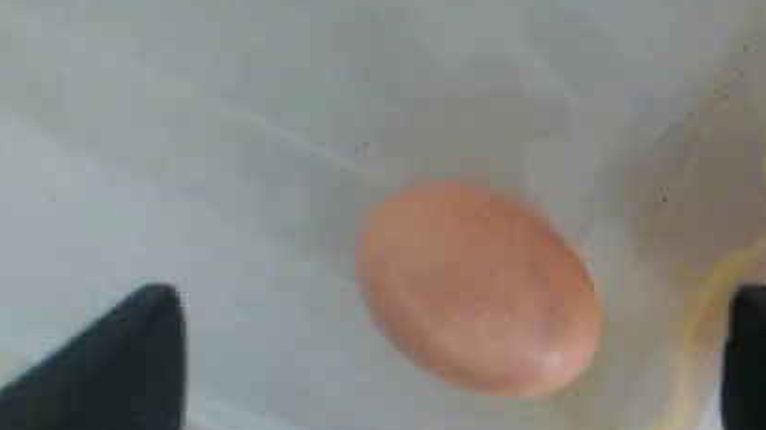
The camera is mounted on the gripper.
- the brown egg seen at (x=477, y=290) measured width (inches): 1.6
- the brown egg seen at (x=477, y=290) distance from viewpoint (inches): 7.7
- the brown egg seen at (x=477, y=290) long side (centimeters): 5.9
